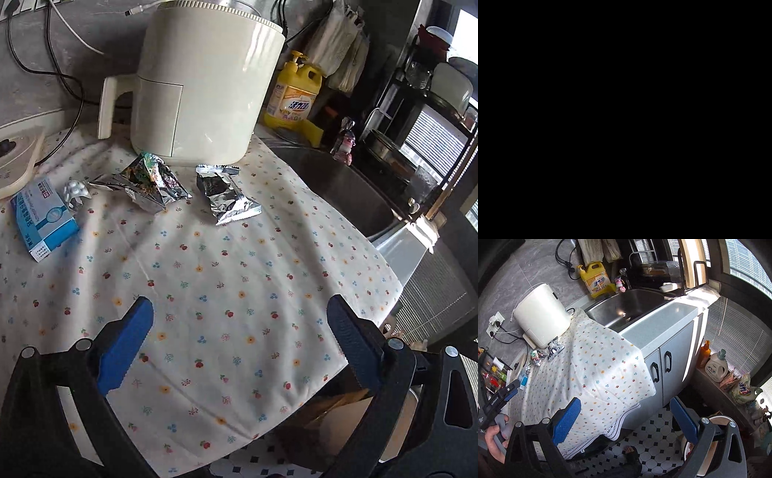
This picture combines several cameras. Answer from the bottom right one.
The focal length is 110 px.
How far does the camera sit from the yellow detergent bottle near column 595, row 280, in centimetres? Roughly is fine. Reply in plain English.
I'd say 49cm.
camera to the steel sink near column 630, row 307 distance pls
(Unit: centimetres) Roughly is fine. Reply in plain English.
Around 59cm.
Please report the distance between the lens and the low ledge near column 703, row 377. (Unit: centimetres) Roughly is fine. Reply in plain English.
69cm.
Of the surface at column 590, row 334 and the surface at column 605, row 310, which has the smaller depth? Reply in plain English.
I'd say the surface at column 590, row 334.
